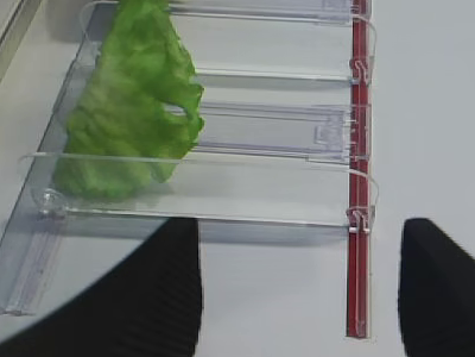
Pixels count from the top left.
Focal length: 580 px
[request] I'm wondering whether the lettuce leaf at <130, 104> is less wide than 10 cm.
[reply] yes
[request] From where this photo was taken, how far away is the red strip at <360, 265> (cm)? Reply in plain English.
[reply] 29.9 cm.
